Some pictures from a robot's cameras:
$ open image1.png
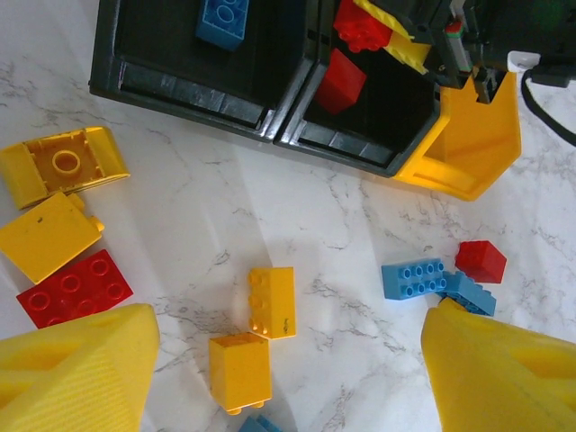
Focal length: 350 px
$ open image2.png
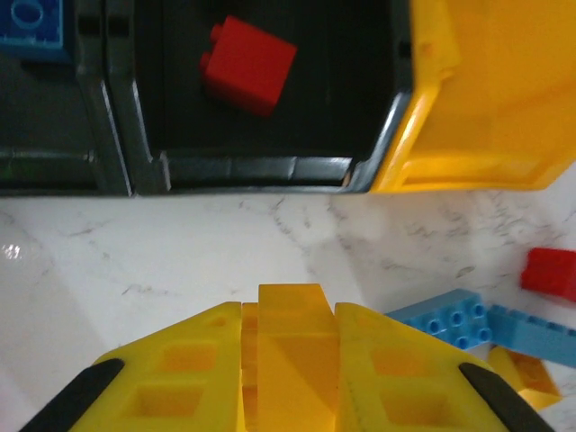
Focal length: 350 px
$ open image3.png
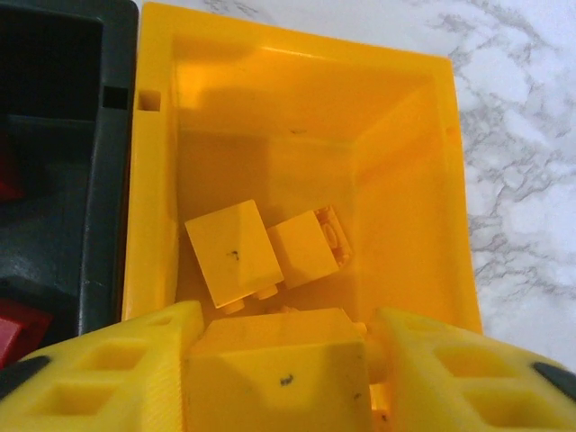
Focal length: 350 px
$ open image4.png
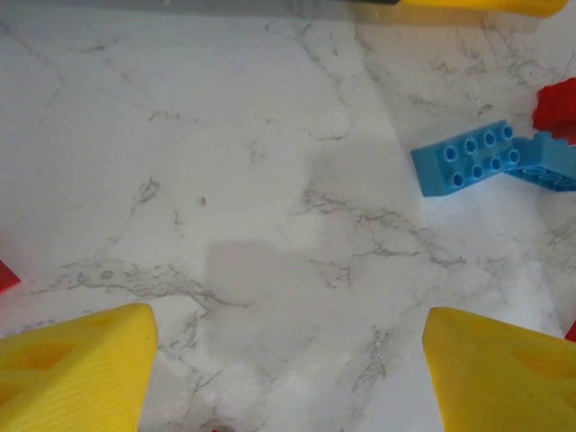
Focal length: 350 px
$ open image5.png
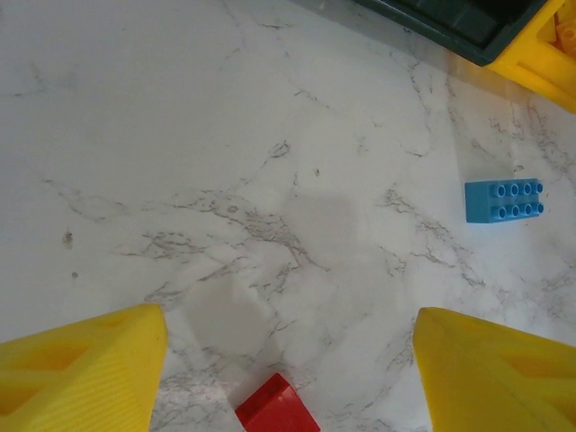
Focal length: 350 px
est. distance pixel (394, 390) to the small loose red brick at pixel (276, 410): 10.0 centimeters
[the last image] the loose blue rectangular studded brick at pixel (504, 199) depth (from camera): 26.2 centimeters
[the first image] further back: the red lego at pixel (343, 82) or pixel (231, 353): The red lego at pixel (343, 82)
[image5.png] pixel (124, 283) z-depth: 16.8 centimeters
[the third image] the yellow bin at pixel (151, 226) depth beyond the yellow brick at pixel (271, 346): 2.8 centimeters
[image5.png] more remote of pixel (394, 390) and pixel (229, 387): Pixel (394, 390)
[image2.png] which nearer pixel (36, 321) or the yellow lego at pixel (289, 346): The yellow lego at pixel (289, 346)
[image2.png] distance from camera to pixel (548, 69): 20.6 centimeters
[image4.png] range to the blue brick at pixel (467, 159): 21.2 centimeters
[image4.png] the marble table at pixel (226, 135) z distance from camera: 18.6 centimeters
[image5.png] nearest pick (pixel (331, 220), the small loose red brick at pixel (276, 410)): The small loose red brick at pixel (276, 410)
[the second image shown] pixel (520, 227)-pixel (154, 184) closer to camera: Pixel (154, 184)
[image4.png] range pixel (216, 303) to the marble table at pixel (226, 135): 8.8 centimeters
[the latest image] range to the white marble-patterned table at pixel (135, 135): 17.0 centimeters
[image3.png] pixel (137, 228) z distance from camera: 10.0 centimeters
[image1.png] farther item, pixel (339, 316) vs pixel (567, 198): Pixel (567, 198)
